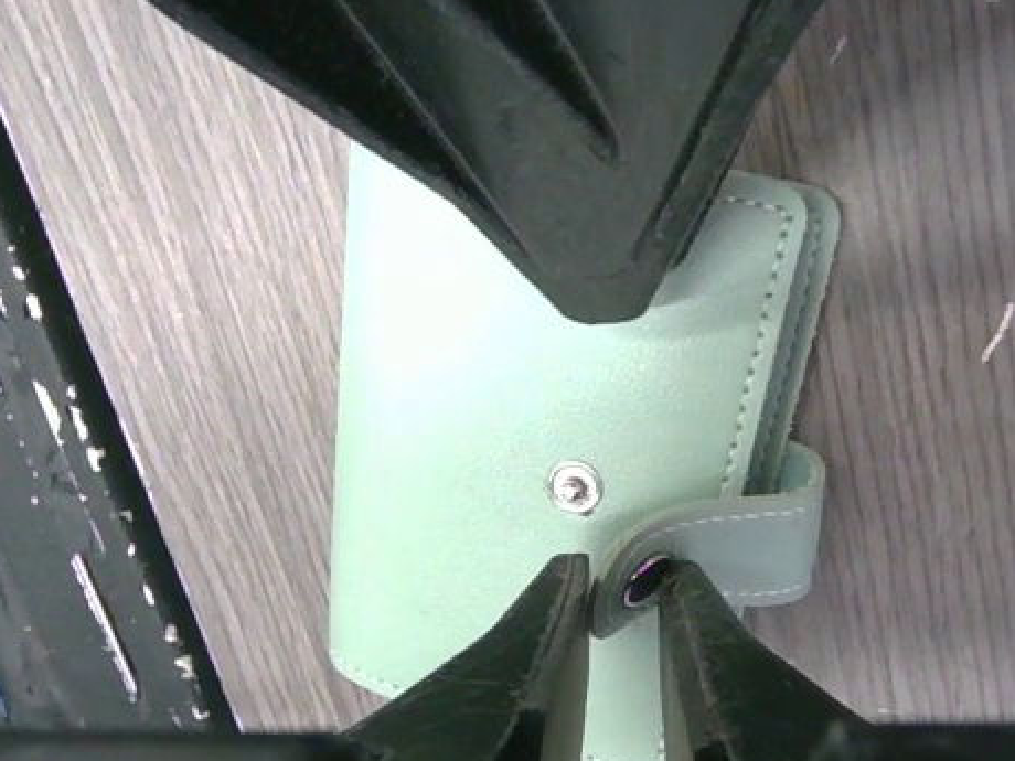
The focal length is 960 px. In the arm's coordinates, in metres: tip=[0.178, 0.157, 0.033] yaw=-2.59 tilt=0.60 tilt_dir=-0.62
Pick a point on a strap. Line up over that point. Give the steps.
Strap: pixel (749, 554)
Where the gripper would land: (618, 579)
Error right in the image: about 0.019 m
Error up in the image: about 0.005 m
Image right, in the arm's axes = (cos(yaw), sin(yaw)) = (cos(-2.59), sin(-2.59)) = (-0.852, -0.524)
Image up, in the arm's axes = (-sin(yaw), cos(yaw)) = (0.524, -0.852)
Move = error right * image right + error up * image up = 0.019 * (-0.852, -0.524) + 0.005 * (0.524, -0.852) = (-0.014, -0.014) m
Target = tip + move = (0.178, 0.157) + (-0.014, -0.014) = (0.164, 0.143) m
Distance to move = sqrt((-0.014)^2 + (-0.014)^2) = 0.01980 m
Lined up before moving (within 0.02 m)? 0.01980 < 0.02, so yes
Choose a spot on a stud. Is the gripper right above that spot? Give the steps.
Stud: pixel (581, 490)
Where the gripper would land: (618, 579)
Error right in the image: about -0.008 m
Error up in the image: about 0.012 m
Image right, in the arm's axes = (cos(yaw), sin(yaw)) = (cos(-2.59), sin(-2.59)) = (-0.852, -0.524)
Image up, in the arm's axes = (-sin(yaw), cos(yaw)) = (0.524, -0.852)
Move = error right * image right + error up * image up = -0.008 * (-0.852, -0.524) + 0.012 * (0.524, -0.852) = (0.013, -0.006) m
Target = tip + move = (0.178, 0.157) + (0.013, -0.006) = (0.191, 0.151) m
Distance to move = sqrt(0.013^2 + (-0.006)^2) = 0.014 m
Lined up (within 0.02 m)? 0.014 < 0.02, so yes
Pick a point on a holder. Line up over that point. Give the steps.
Holder: pixel (453, 387)
Where the gripper would land: (618, 579)
Error right in the image: about -0.030 m
Error up in the image: about 0.028 m
Image right, in the arm's axes = (cos(yaw), sin(yaw)) = (cos(-2.59), sin(-2.59)) = (-0.852, -0.524)
Image up, in the arm's axes = (-sin(yaw), cos(yaw)) = (0.524, -0.852)
Move = error right * image right + error up * image up = -0.030 * (-0.852, -0.524) + 0.028 * (0.524, -0.852) = (0.040, -0.008) m
Target = tip + move = (0.178, 0.157) + (0.040, -0.008) = (0.218, 0.149) m
Distance to move = sqrt(0.040^2 + (-0.008)^2) = 0.041 m
Lined up before moving (within 0.02 m)? 0.041 >= 0.02, so no
